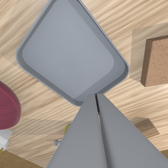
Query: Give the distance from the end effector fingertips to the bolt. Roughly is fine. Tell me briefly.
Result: 34 centimetres.
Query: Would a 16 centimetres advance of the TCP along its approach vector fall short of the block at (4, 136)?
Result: no
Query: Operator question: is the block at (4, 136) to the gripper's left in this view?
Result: yes
